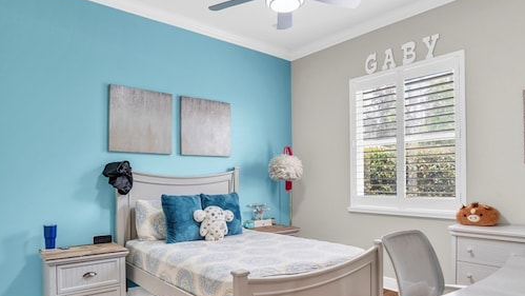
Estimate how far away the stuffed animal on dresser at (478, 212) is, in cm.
295.7
